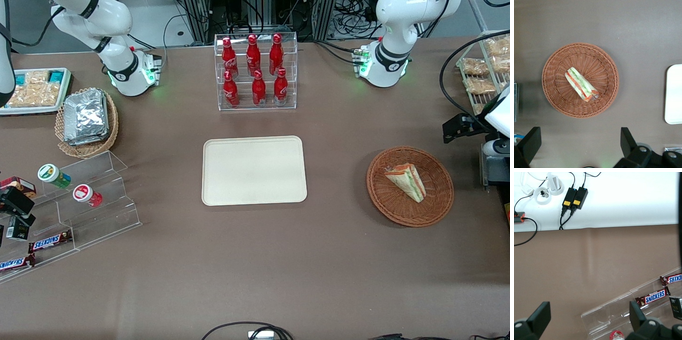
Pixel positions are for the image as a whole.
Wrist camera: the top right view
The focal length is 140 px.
Check if the sandwich at pixel <581, 85> is closer to camera than the basket at pixel <556, 98>.
Answer:
Yep
Which is nearer to the camera, would you say: the surface at <598, 76> or the surface at <628, 155>? Reply in plain English.
Answer:
Pretty sure it's the surface at <628, 155>.
Tell me how far into the scene the surface at <525, 130> sits, measured from the camera. Report lengths in cm. Reply in plain English.
Answer:
Maybe 61.5 cm.
